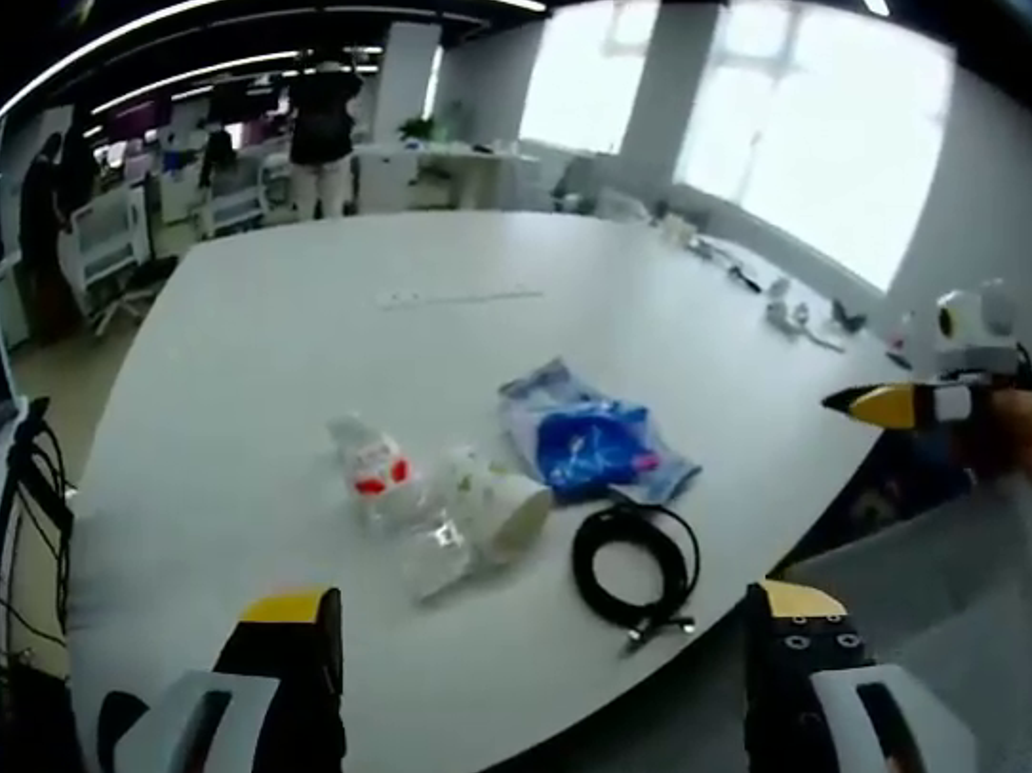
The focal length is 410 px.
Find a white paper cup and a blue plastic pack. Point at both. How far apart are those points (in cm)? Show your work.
White paper cup: at (497, 507), depth ≈ 27.8 cm
Blue plastic pack: at (587, 440), depth ≈ 39.0 cm
Gap across the image ≈ 8.8 cm
Depth gap = 39.0 − 27.8 = 11.2 cm
Distance = √(gap across the image² + depth gap²) = √(8.8² + 11.2²) = 14.2 cm
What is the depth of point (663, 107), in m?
2.263
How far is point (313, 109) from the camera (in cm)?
163.3
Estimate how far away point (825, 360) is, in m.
0.819
